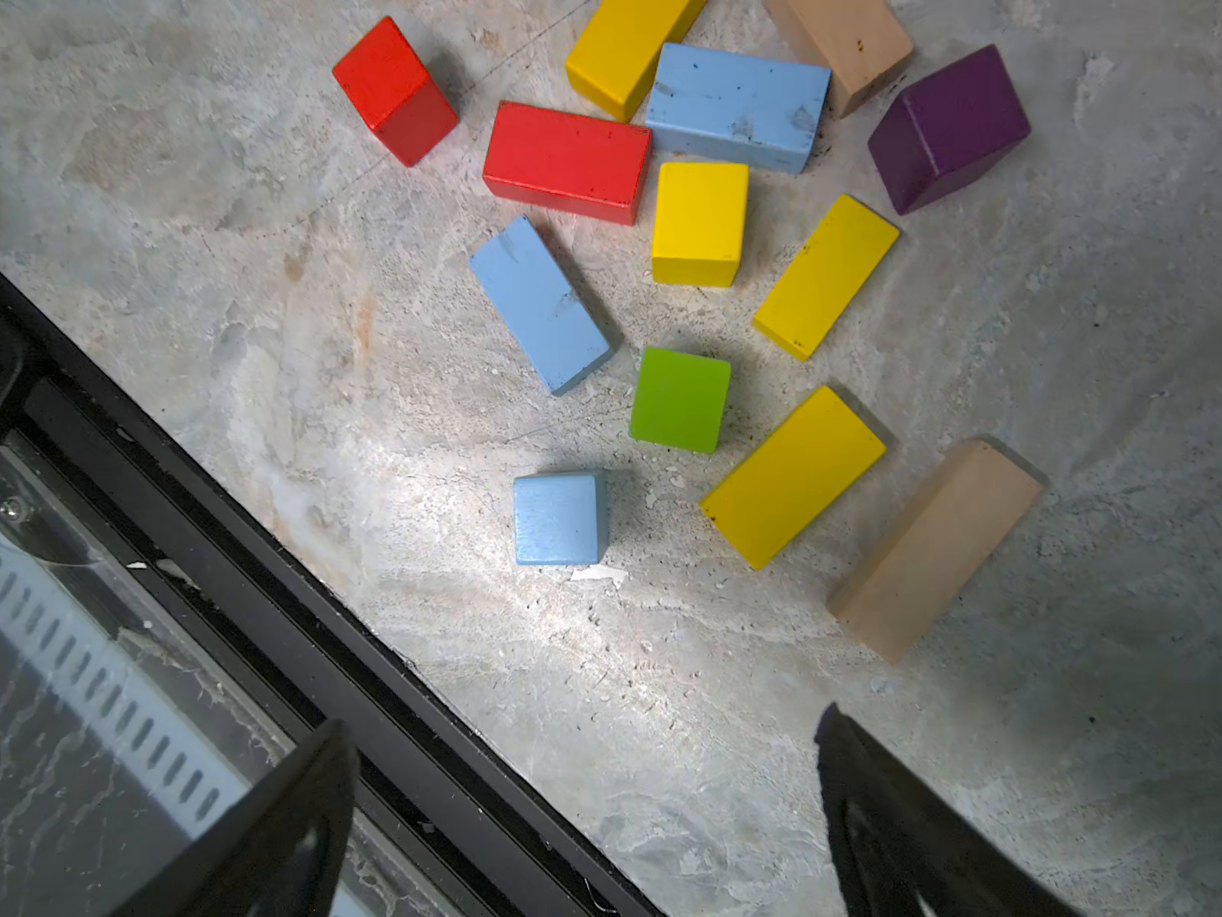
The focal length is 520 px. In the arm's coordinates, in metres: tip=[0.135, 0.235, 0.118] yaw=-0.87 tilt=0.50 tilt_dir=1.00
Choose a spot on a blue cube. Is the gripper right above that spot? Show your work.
Blue cube: at (557, 519)
Going straight down, the gripper lands at: (622, 591)
Offset right in the picture ~ -0.020 m
Offset up in the picture ~ 0.030 m
Picture right, in the arm's axes = (cos(yaw), sin(yaw)) = (cos(-0.87), sin(-0.87)) = (0.645, -0.764)
Picture up, in the arm's axes = (-sin(yaw), cos(yaw)) = (0.764, 0.645)
Move = offset right * picture right + offset up * picture up = -0.020 * (0.645, -0.764) + 0.030 * (0.764, 0.645) = (0.010, 0.035) m
New position = tip + move = (0.135, 0.235) + (0.010, 0.035) = (0.145, 0.270) m
Length of the move = sqrt(0.010**2 + 0.035**2) = 0.036 m
Lined up (within 0.02 m)? 0.036 >= 0.02, so no
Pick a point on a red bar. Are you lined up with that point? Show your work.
Red bar: at (567, 157)
Going straight down, the gripper lands at: (622, 591)
Offset right in the picture ~ -0.020 m
Offset up in the picture ~ 0.157 m
Picture right, in the arm's axes = (cos(yaw), sin(yaw)) = (cos(-0.87), sin(-0.87)) = (0.645, -0.764)
Picture up, in the arm's axes = (-sin(yaw), cos(yaw)) = (0.764, 0.645)
Move = offset right * picture right + offset up * picture up = -0.020 * (0.645, -0.764) + 0.157 * (0.764, 0.645) = (0.107, 0.117) m
New position = tip + move = (0.135, 0.235) + (0.107, 0.117) = (0.242, 0.352) m
Length of the move = sqrt(0.107**2 + 0.117**2) = 0.159 m
Lined up (within 0.02 m)? 0.159 >= 0.02, so no
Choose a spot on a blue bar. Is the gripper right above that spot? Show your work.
Blue bar: at (538, 306)
Going straight down, the gripper lands at: (622, 591)
Offset right in the picture ~ -0.031 m
Offset up in the picture ~ 0.105 m
Picture right, in the arm's axes = (cos(yaw), sin(yaw)) = (cos(-0.87), sin(-0.87)) = (0.645, -0.764)
Picture up, in the arm's axes = (-sin(yaw), cos(yaw)) = (0.764, 0.645)
Move = offset right * picture right + offset up * picture up = -0.031 * (0.645, -0.764) + 0.105 * (0.764, 0.645) = (0.060, 0.091) m
New position = tip + move = (0.135, 0.235) + (0.060, 0.091) = (0.195, 0.326) m
Length of the move = sqrt(0.060**2 + 0.091**2) = 0.109 m
Lined up (within 0.02 m)? 0.109 >= 0.02, so no
